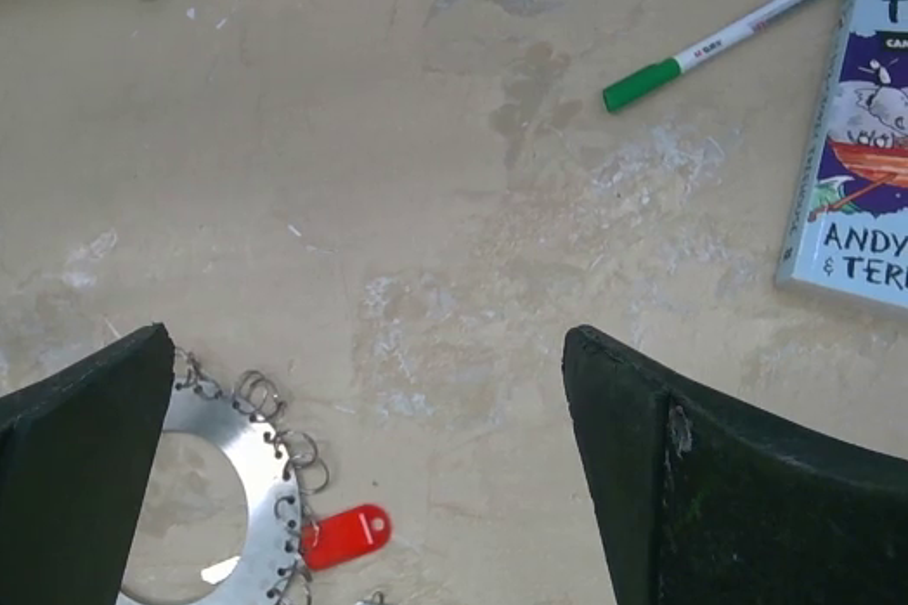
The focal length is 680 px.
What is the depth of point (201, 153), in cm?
39.3
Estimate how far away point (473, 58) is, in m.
0.380
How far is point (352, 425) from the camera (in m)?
0.346
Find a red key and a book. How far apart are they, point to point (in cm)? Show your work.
Red key: at (354, 533), depth ≈ 33.2 cm
Book: at (848, 238), depth ≈ 31.1 cm
Difference across the image ≈ 27.0 cm
Depth difference = 33.2 - 31.1 = 2.1 cm
Distance = √(difference across the image² + depth difference²) = √(27.0² + 2.1²) = 27.1 cm
